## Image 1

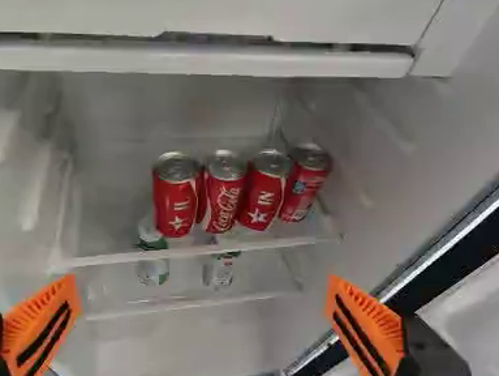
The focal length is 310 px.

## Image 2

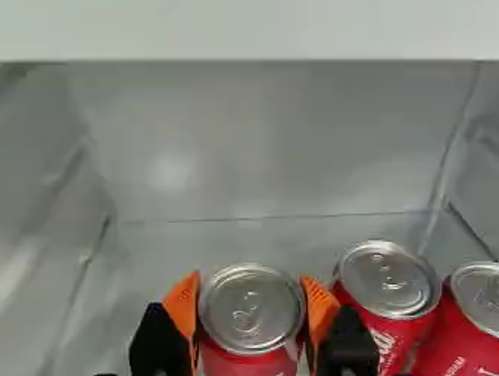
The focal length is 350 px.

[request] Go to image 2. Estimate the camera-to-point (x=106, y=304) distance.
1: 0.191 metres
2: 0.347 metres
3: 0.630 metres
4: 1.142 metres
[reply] 2
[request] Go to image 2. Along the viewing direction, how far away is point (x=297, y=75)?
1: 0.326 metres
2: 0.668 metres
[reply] 1
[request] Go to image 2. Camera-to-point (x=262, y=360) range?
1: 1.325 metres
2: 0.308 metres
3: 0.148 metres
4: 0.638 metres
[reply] 3
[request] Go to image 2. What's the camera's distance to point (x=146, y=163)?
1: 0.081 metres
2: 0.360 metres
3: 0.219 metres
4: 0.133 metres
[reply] 2
